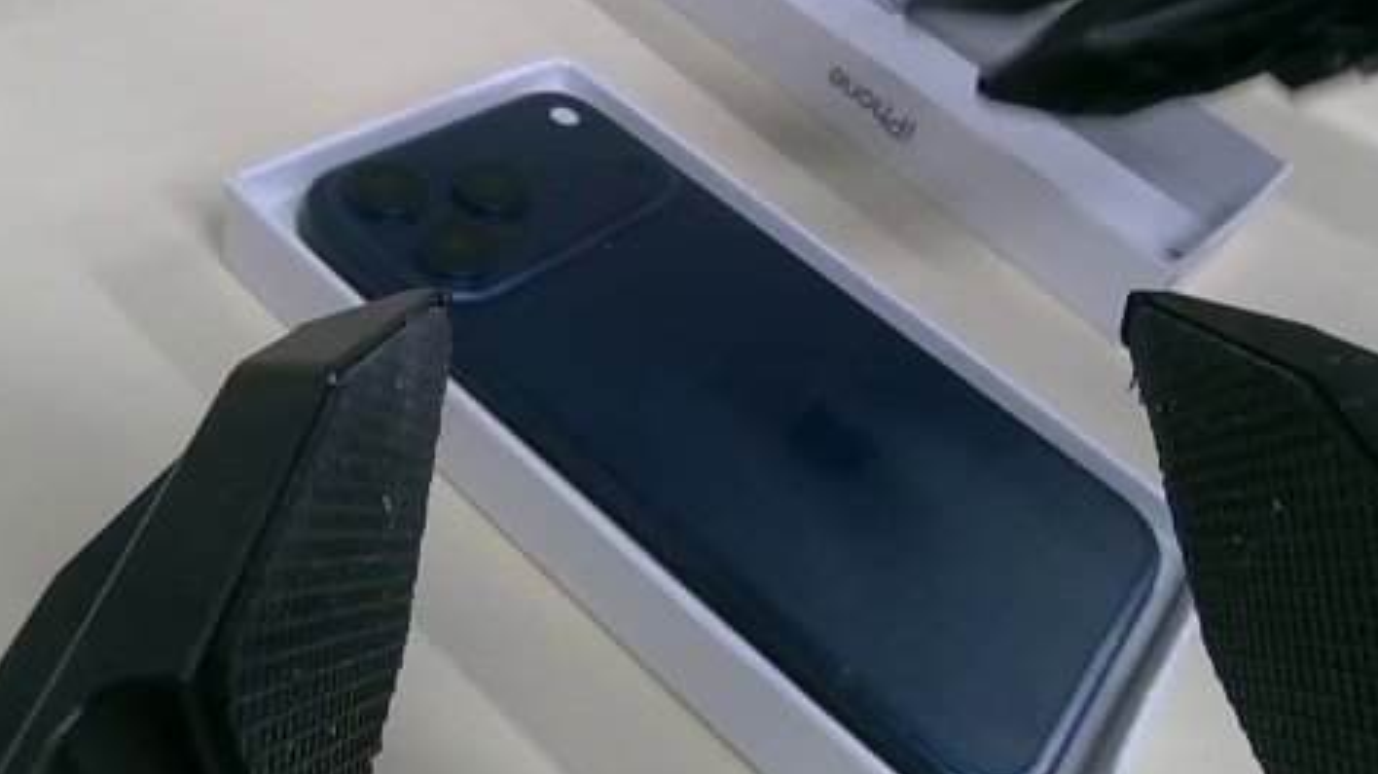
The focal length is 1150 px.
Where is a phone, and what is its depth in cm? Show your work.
Location: (935, 573)
Edges: (410, 141), (1091, 701)
Size in the image = sqrt((1091 - 410)^2 + (701 - 141)^2) = 882 px
Actual size: about 15.1 cm
Distance = focal length * actual size / size in the image = 1150 * 15.1 / 882 = 19.7 cm
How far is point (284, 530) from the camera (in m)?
0.066
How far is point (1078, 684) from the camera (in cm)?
17.4
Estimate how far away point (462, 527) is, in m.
0.179
